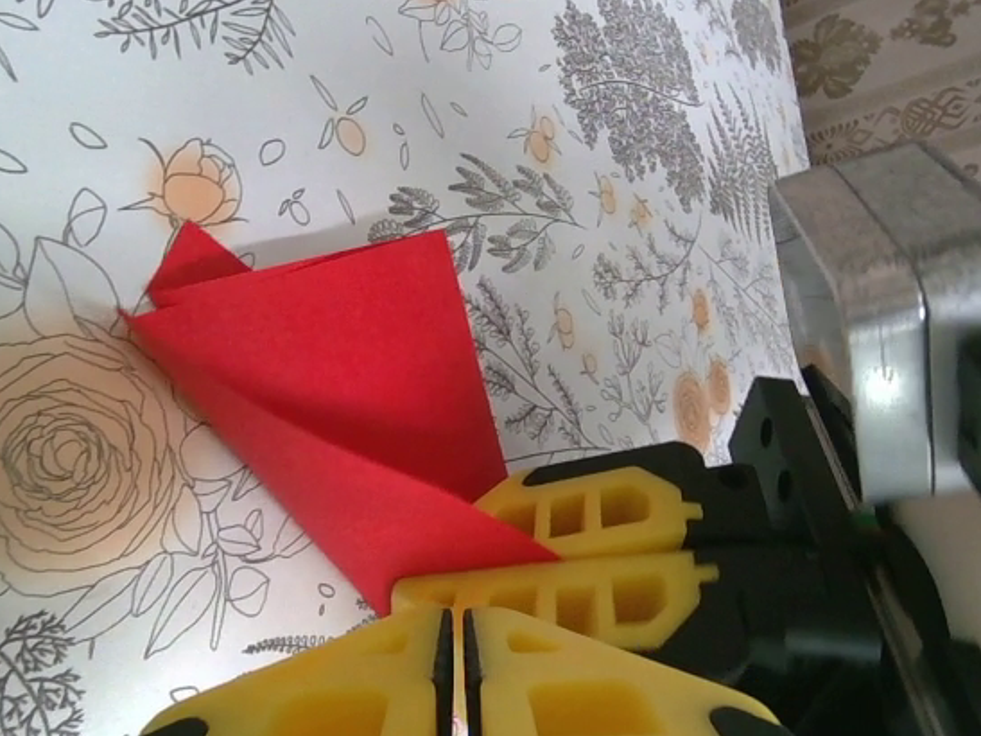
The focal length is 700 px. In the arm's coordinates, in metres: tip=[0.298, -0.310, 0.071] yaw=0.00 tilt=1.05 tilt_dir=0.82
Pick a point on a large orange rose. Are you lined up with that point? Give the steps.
Large orange rose: at (54, 465)
Going straight down, the gripper lands at: (226, 616)
Error right in the image ≈ -0.033 m
Error up in the image ≈ 0.025 m
Image right, in the arm's axes = (cos(yaw), sin(yaw)) = (cos(0.00), sin(0.00)) = (1.000, 0.000)
Image up, in the arm's axes = (-sin(yaw), cos(yaw)) = (0.000, 1.000)
Move = error right * image right + error up * image up = -0.033 * (1.000, 0.000) + 0.025 * (0.000, 1.000) = (-0.033, 0.025) m
Target = tip + move = (0.298, -0.310) + (-0.033, 0.025) = (0.265, -0.285) m
Length of the move = sqrt((-0.033)^2 + 0.025^2) = 0.041 m
Lined up (within 0.02 m)? 0.041 >= 0.02, so no
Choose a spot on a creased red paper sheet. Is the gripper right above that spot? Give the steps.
Creased red paper sheet: at (329, 367)
Going straight down, the gripper lands at: (226, 616)
Error right in the image ≈ 0.015 m
Error up in the image ≈ 0.049 m
Image right, in the arm's axes = (cos(yaw), sin(yaw)) = (cos(0.00), sin(0.00)) = (1.000, 0.000)
Image up, in the arm's axes = (-sin(yaw), cos(yaw)) = (0.000, 1.000)
Move = error right * image right + error up * image up = 0.015 * (1.000, 0.000) + 0.049 * (0.000, 1.000) = (0.015, 0.049) m
Target = tip + move = (0.298, -0.310) + (0.015, 0.049) = (0.313, -0.261) m
Length of the move = sqrt(0.015^2 + 0.049^2) = 0.051 m
Lined up (within 0.02 m)? 0.051 >= 0.02, so no
